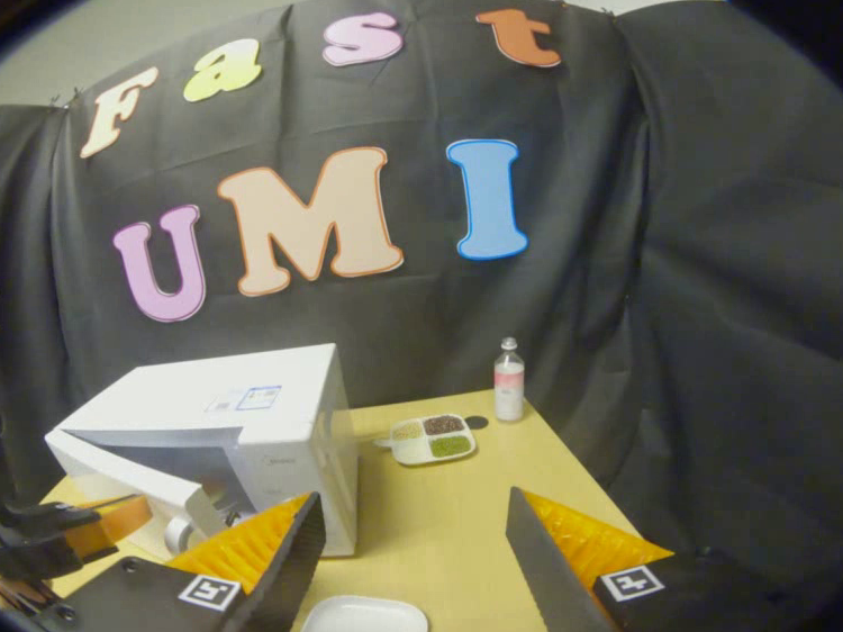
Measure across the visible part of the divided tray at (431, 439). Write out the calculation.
True size ≈ 17.1 cm
Edges: (386, 446), (472, 434)
Size in pixels = √((472 - 386)² + (446 - 434)²) = 87 px
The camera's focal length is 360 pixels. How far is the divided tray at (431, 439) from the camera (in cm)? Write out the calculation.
Depth = focal length · true size / size in pixels = 360 · 17.1 / 87 = 70.8 cm
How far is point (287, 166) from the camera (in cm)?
63.7
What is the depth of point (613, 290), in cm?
77.4
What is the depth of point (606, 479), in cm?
94.3
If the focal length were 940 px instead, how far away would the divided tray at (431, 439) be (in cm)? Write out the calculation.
Depth = focal length · true size / size in pixels = 940 · 17.1 / 87 = 184.8 cm
